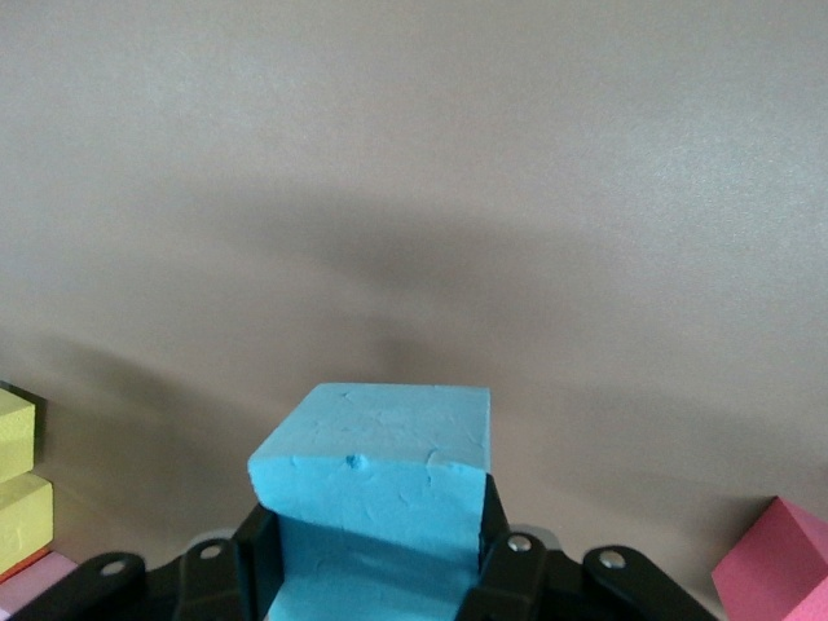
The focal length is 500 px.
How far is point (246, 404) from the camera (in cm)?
34.5
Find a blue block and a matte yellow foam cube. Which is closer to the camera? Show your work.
Blue block: at (371, 472), depth ~ 11.9 cm
Matte yellow foam cube: at (27, 510), depth ~ 39.8 cm
Comparison: 11.9 < 39.8
Closer to the camera: blue block
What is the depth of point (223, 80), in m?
0.30
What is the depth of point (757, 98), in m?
0.23
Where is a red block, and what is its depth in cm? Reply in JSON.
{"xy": [771, 578], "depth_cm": 23.7}
